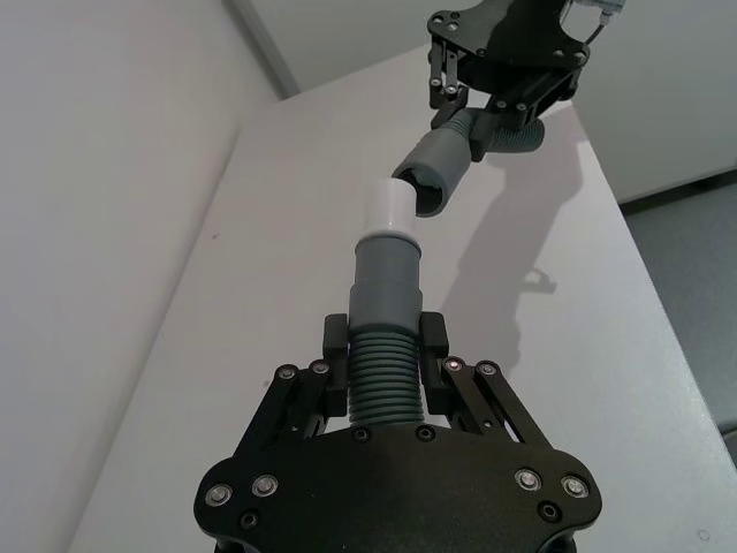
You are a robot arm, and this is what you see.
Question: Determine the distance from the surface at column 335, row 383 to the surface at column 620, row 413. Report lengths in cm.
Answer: Approximately 19.0 centimetres.

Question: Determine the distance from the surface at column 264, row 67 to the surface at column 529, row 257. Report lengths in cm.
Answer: Approximately 75.3 centimetres.

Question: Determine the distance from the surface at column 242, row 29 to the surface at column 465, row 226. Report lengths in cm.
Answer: Approximately 67.6 centimetres.

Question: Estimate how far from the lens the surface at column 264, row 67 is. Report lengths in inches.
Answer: Approximately 35.2 inches.

